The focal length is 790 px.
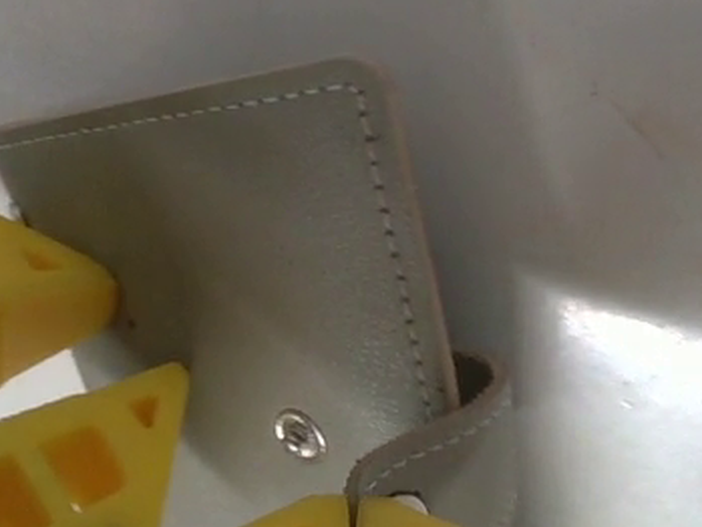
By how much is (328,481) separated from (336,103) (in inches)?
2.31

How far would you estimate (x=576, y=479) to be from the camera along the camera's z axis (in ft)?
0.417

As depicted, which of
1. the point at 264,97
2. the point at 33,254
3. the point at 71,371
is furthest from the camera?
the point at 71,371

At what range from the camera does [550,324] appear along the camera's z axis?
4.63 inches

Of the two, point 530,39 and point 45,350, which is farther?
point 45,350

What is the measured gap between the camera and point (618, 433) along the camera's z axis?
0.120 m

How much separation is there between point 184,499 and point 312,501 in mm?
68

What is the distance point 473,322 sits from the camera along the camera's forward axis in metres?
0.123

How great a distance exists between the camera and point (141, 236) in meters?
0.124

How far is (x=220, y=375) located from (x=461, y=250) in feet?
0.141

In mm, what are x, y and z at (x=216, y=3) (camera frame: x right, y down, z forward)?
(-20, -40, 119)

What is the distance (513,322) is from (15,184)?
0.290 feet

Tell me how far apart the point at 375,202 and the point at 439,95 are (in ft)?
0.072

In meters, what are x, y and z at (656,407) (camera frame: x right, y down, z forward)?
(0.045, 0.021, 0.116)

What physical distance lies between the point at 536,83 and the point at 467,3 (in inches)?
0.55

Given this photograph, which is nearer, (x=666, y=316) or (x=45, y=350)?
(x=666, y=316)

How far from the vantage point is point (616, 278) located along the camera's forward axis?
0.110 metres

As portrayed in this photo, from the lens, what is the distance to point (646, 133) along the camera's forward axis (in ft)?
0.330

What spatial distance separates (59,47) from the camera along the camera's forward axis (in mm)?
136

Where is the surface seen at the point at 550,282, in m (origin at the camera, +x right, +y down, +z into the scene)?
(0.029, 0.003, 0.115)

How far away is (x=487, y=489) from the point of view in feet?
0.364

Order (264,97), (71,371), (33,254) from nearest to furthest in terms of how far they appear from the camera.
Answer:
(264,97)
(33,254)
(71,371)

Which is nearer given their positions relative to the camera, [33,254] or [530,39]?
[530,39]
